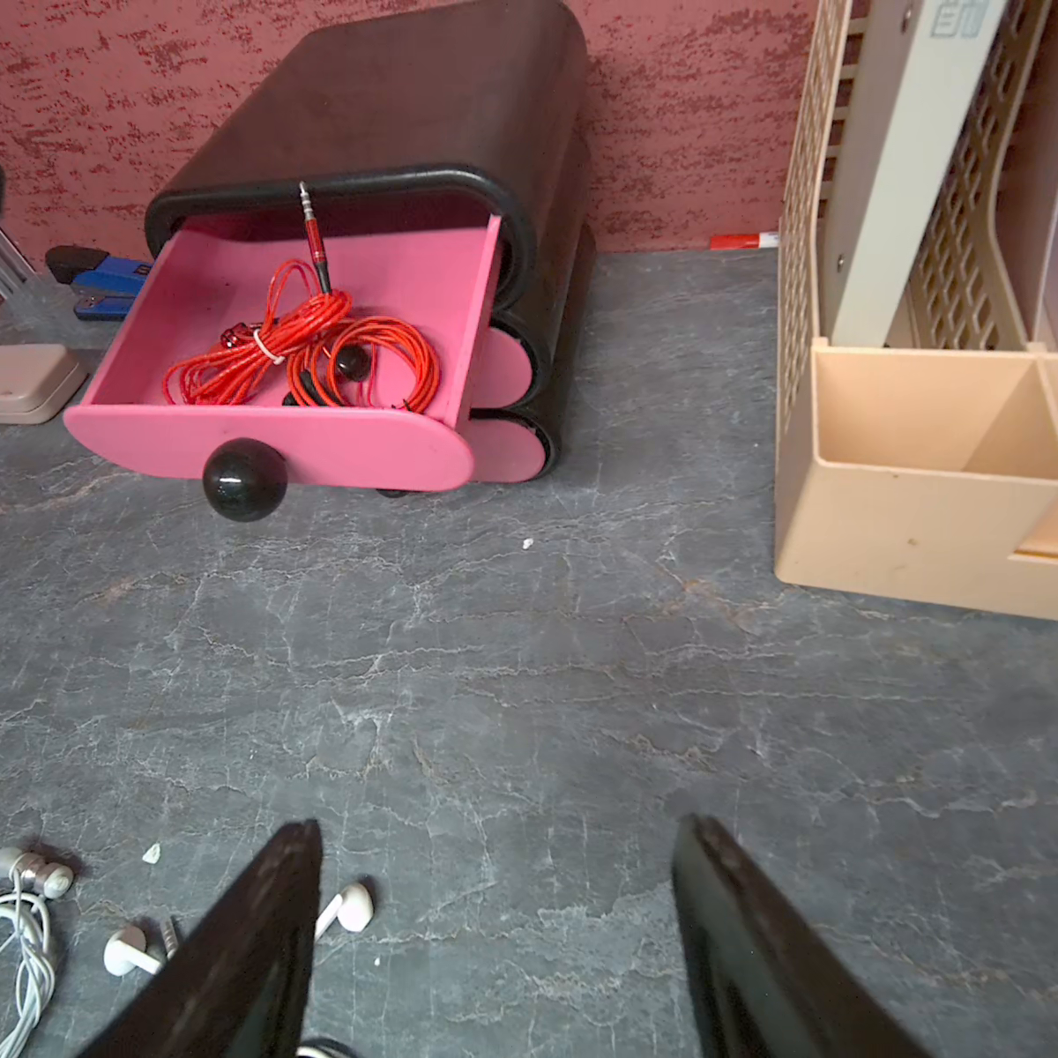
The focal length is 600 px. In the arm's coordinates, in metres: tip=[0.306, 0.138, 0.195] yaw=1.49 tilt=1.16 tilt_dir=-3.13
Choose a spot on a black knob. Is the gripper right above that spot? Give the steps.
Black knob: at (244, 482)
Spot straight below the gripper: (584, 966)
Gap right in the picture ~ -0.102 m
Gap up in the picture ~ 0.127 m
Picture right, in the arm's axes = (cos(yaw), sin(yaw)) = (cos(1.49), sin(1.49)) = (0.081, 0.997)
Picture up, in the arm's axes = (-sin(yaw), cos(yaw)) = (-0.997, 0.081)
Move = gap right * picture right + gap up * picture up = -0.102 * (0.081, 0.997) + 0.127 * (-0.997, 0.081) = (-0.135, -0.091) m
Goal = tip + move = (0.306, 0.138) + (-0.135, -0.091) = (0.171, 0.047) m
Distance to move = sqrt((-0.135)**2 + (-0.091)**2) = 0.163 m
Lined up (within 0.02 m)? 0.163 >= 0.02, so no
